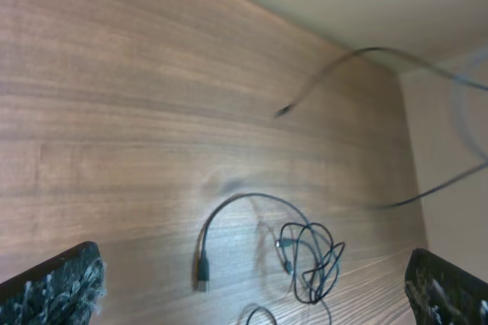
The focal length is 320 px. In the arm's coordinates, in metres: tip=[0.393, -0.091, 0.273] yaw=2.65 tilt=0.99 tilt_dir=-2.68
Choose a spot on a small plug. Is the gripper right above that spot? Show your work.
Small plug: at (202, 264)
Spot straight below the gripper: (55, 247)
Error right in the picture ≈ 0.167 m
Error up in the picture ≈ -0.019 m
Picture right, in the arm's axes = (cos(yaw), sin(yaw)) = (cos(2.65), sin(2.65)) = (-0.882, 0.472)
Picture up, in the arm's axes = (-sin(yaw), cos(yaw)) = (-0.472, -0.882)
Move = error right × picture right + error up × picture up = 0.167 × (-0.882, 0.472) + (-0.019) × (-0.472, -0.882) = (-0.138, 0.096) m
New position = tip + move = (0.393, -0.091) + (-0.138, 0.096) = (0.255, 0.005) m
Length of the move = √((-0.138)² + 0.096²) = 0.168 m
Lined up (within 0.02 m)? 0.168 ≥ 0.02, so no
